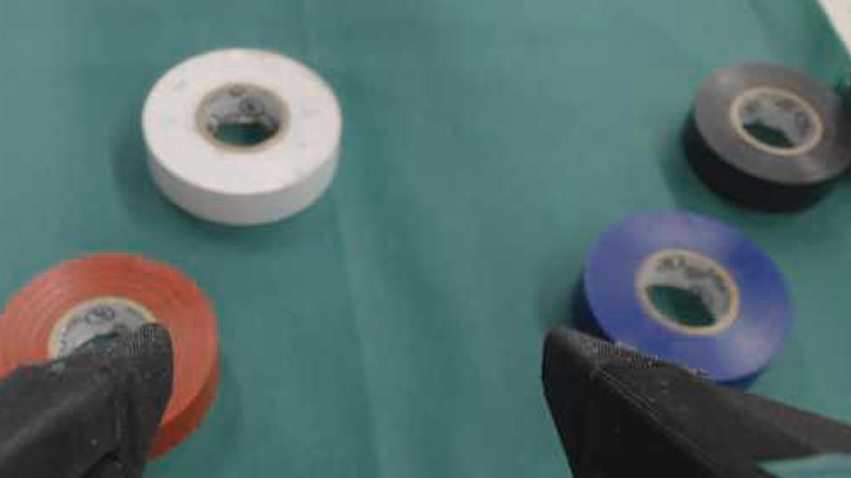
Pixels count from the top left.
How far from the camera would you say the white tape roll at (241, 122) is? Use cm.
Estimated at 44.1 centimeters.
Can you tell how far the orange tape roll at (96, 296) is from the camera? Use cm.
Roughly 36.8 centimeters.
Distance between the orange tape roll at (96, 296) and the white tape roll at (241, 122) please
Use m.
Estimated: 0.110 meters.
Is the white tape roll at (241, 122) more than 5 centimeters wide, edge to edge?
yes
